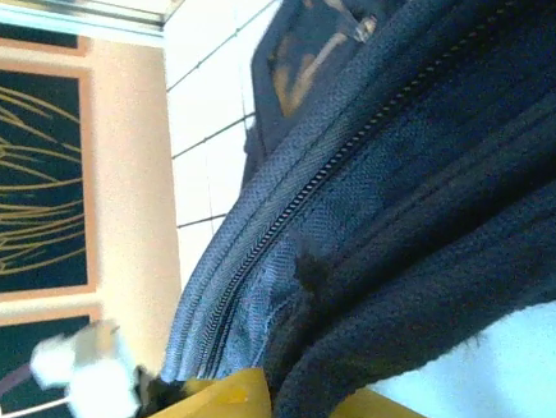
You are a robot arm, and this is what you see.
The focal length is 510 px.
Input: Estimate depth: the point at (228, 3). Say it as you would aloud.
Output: fifty-nine centimetres
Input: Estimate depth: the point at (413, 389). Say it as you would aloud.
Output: thirty-six centimetres
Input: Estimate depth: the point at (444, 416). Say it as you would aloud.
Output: thirty-four centimetres
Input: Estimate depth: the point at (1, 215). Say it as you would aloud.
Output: sixty-seven centimetres
